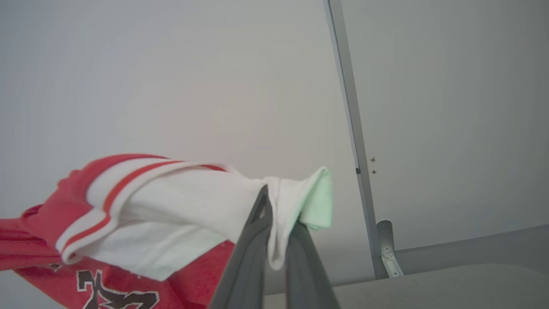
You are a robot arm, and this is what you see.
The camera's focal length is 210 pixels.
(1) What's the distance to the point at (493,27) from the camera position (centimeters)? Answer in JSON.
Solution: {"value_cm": 39.2}
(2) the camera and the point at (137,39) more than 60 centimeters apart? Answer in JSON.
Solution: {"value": false}
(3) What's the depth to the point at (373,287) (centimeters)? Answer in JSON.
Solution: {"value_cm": 39.4}
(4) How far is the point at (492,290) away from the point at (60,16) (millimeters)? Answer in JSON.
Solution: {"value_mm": 975}
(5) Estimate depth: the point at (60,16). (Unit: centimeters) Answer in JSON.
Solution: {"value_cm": 42.1}
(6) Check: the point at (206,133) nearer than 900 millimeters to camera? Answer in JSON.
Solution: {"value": true}
